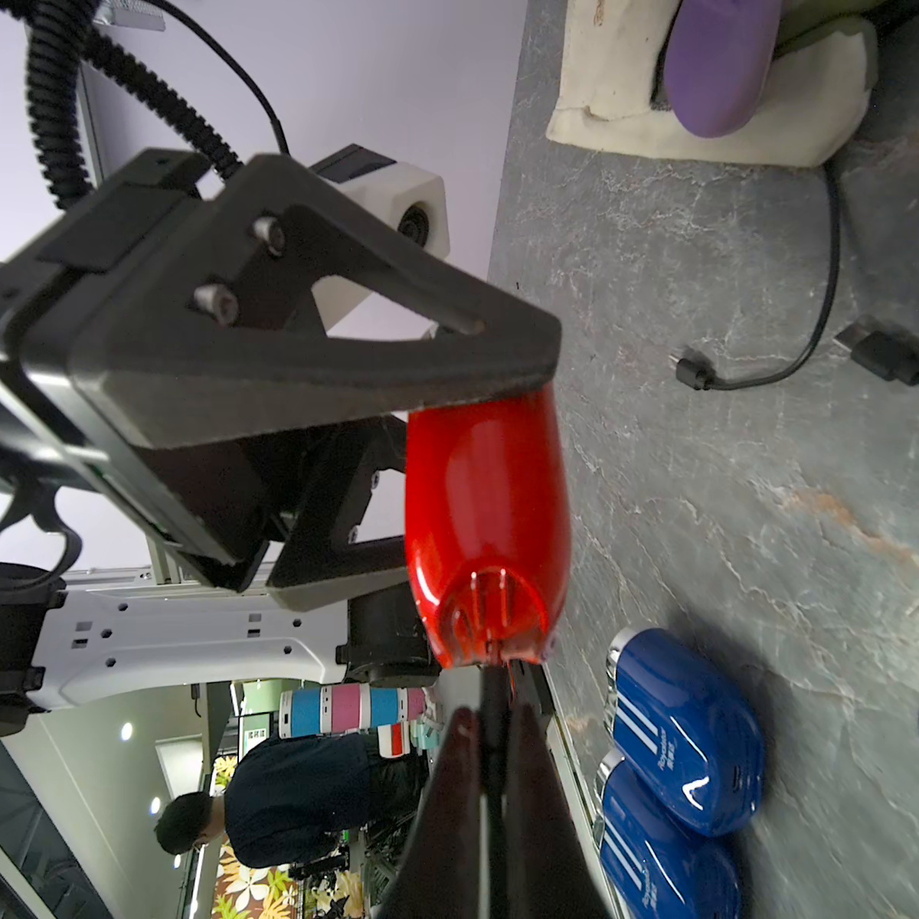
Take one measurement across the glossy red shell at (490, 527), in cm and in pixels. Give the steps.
True size ≈ 2.9 cm
Opposite edges: (405, 533), (569, 522)
Size in pixels = √((569 - 405)² + (533 - 522)²) = 164 px
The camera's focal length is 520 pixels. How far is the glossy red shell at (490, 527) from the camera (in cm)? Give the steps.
Distance from the camera = focal length · true size / size in pixels = 520 · 2.9 / 164 = 9.2 cm
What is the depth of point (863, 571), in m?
0.153
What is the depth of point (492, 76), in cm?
48.8
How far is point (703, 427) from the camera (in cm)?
22.1
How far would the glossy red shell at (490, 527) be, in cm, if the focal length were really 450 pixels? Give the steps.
Distance from the camera = focal length · true size / size in pixels = 450 · 2.9 / 164 = 8.0 cm
